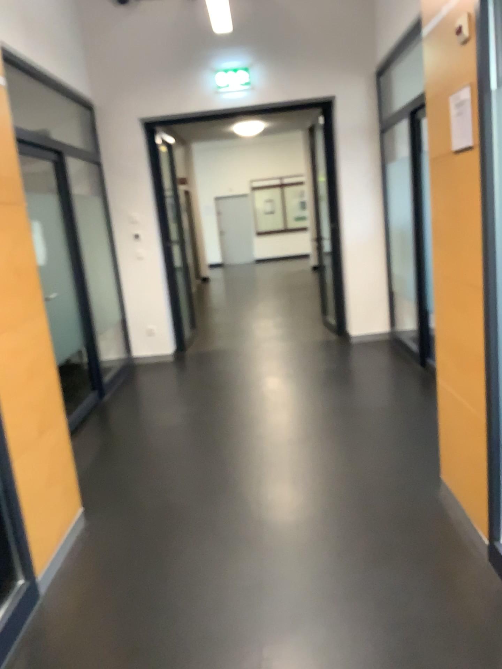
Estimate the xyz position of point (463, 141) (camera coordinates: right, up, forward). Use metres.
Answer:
(0.75, 0.69, 2.03)

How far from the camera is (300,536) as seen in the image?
2521mm

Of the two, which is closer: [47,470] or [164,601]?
[164,601]

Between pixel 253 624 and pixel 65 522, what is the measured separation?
1.09 m

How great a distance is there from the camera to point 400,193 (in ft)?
15.4

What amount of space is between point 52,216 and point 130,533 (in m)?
2.61

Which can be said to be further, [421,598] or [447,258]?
[447,258]

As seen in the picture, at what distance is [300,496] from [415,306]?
2377 mm

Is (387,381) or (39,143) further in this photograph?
(387,381)

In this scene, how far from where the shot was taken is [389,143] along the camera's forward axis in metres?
4.84

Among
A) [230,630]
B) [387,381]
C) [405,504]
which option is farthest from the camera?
[387,381]

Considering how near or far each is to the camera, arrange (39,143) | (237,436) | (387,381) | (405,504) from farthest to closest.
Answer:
1. (387,381)
2. (39,143)
3. (237,436)
4. (405,504)

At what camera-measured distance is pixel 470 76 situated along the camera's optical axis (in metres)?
1.90

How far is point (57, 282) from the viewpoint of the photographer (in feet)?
14.4

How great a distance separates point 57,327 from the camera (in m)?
4.75

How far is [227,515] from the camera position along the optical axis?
276cm

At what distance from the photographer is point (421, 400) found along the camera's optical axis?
400 centimetres

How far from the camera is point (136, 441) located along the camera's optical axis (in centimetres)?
382

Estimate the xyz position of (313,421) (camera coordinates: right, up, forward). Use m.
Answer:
(0.42, -0.60, 3.85)

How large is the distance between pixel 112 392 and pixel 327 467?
241cm

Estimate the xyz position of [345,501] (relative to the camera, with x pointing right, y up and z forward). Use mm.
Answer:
(456, -829, 2771)

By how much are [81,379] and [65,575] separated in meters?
2.59

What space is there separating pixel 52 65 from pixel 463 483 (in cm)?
412
